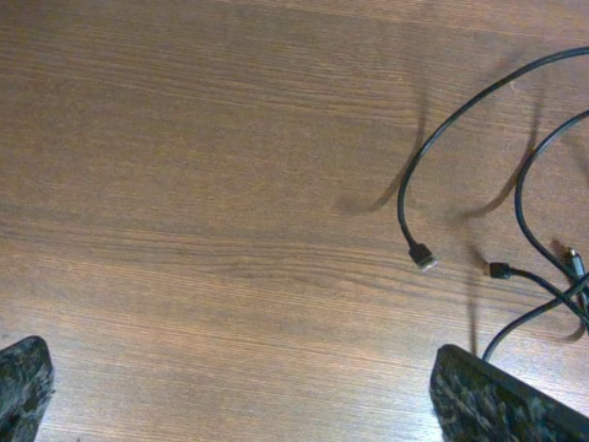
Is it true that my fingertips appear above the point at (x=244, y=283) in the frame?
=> no
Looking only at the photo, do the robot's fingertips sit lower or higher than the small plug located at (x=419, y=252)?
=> lower
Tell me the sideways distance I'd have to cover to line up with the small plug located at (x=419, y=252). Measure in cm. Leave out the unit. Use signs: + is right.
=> 16.2
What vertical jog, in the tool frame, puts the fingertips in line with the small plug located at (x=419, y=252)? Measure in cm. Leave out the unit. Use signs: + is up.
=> -12.2
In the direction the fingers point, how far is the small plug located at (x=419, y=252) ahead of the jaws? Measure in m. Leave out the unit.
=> 0.260
